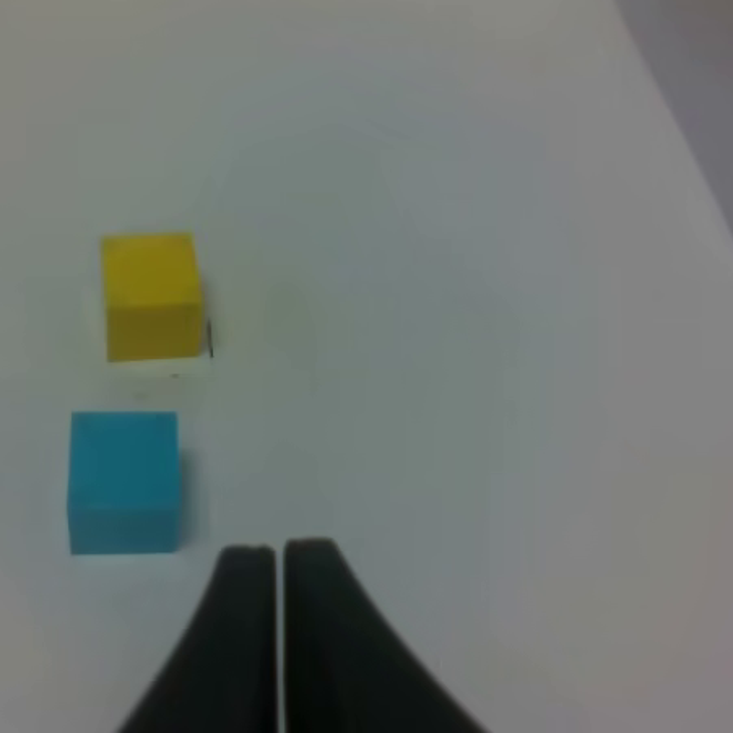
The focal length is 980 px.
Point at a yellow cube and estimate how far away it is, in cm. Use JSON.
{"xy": [153, 281], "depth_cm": 40.5}
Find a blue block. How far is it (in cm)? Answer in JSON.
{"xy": [124, 464], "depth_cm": 35.5}
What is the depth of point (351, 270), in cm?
47.2
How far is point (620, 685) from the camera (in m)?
0.350
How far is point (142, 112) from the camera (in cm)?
53.8
